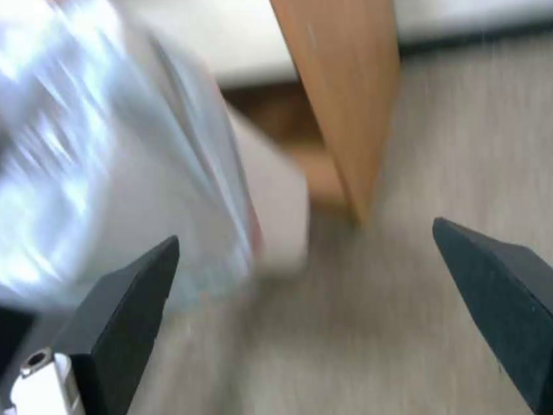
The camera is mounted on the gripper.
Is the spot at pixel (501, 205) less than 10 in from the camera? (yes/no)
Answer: No
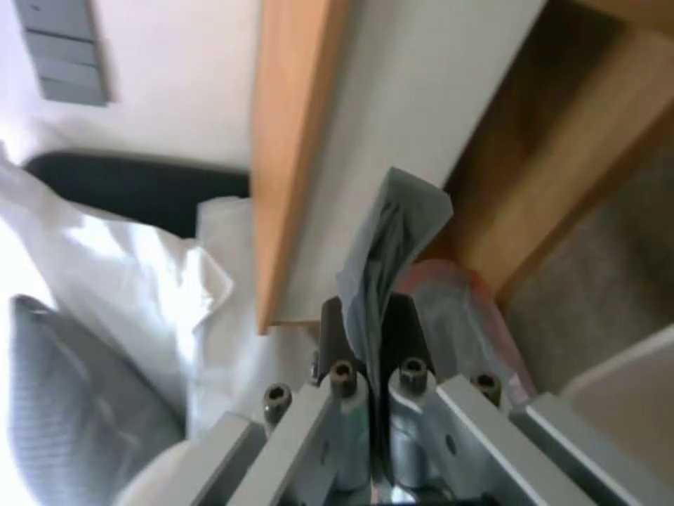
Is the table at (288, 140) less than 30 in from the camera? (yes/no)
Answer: Yes
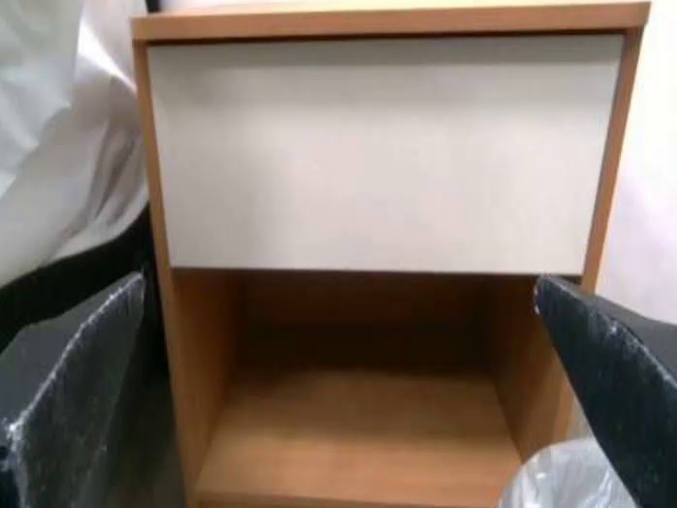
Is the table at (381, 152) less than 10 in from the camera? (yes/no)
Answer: No
